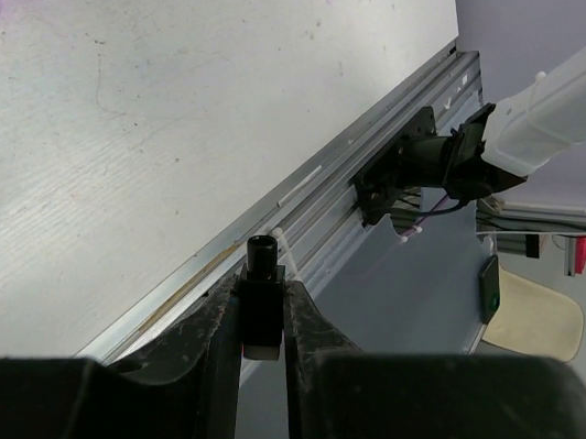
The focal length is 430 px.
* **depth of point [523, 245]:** 1091 millimeters
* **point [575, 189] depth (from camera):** 719 millimeters
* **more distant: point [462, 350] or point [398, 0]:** point [462, 350]
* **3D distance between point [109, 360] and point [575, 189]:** 744 millimeters
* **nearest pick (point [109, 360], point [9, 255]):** point [9, 255]
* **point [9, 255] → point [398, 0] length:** 486 millimeters
